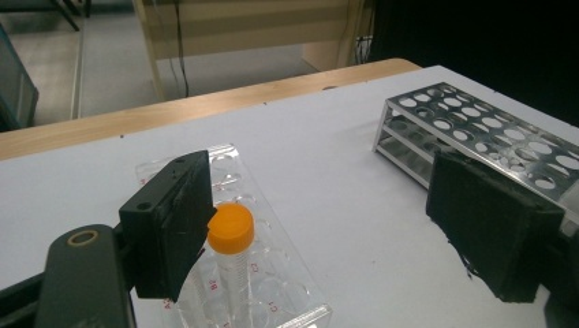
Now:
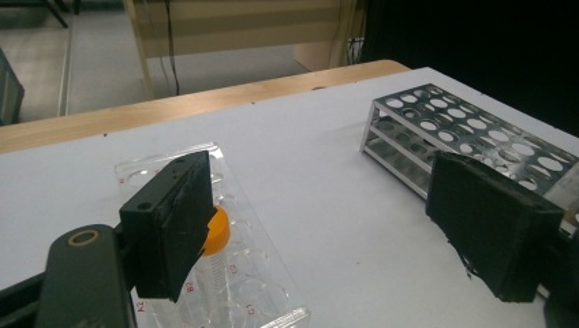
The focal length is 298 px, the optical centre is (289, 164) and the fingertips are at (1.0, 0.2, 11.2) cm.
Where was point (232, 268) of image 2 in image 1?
[254, 267]
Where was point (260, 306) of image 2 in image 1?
[281, 304]
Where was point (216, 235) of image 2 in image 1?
[241, 234]
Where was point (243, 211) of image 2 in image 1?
[261, 210]
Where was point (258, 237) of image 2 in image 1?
[277, 236]
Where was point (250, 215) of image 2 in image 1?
[269, 214]
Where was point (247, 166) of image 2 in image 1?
[262, 166]
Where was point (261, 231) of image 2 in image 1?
[280, 230]
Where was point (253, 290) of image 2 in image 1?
[273, 288]
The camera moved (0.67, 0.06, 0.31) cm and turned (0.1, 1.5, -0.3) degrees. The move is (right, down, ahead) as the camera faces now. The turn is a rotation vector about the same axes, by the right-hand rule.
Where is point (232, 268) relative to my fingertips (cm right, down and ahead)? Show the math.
In image 1: (254, 267)
Lens distortion: small
With the camera's turn undone = (254, 267) rotated by (-0.1, -1.5, 0.3) degrees = (245, 268)
Disparity in x = 245 − 232 = 13 px
Pixels from centre = 245 − 289 = -44 px
Depth = (focal length × move right − pixels from centre × move ahead) ÷ disparity = (298 × 0.67 − (-44) × 0.31) ÷ 13 = (199.66 − (-13.64)) ÷ 13 = 213.3 ÷ 13 = 16.4 cm
Right of the camera = (x − centre x) × depth ÷ focal length = (232 − 289) × 16.4 ÷ 298 = -3.1 cm
Down from the camera = (y − centre y) × depth ÷ focal length = (268 − 164) × 16.4 ÷ 298 = 5.7 cm
From the fingertips = (right, down, depth) − fingertips = (-3.1, 5.7, 16.4) − (1.0, 0.2, 11.2) = (-4.1, 5.5, 5.2) cm
If I closed now, would that point be between the fingertips? no
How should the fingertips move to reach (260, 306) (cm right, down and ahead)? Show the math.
In image 1: (281, 304)
Lens distortion: small, but the parallax is too slight for a reliable depth
Estimated depth ≈ 15.0 cm
Right of the camera = (x − centre x) × depth ÷ focal length = (260 − 289) × 15.0 ÷ 298 = -1.5 cm
Down from the camera = (y − centre y) × depth ÷ focal length = (306 − 164) × 15.0 ÷ 298 = 7.1 cm
From the fingertips = (right, down, depth) − fingertips = (-1.5, 7.1, 15.0) − (1.0, 0.2, 11.2) = (-2.5, 6.9, 3.8) cm
If I closed now, would that point be between the fingertips? no
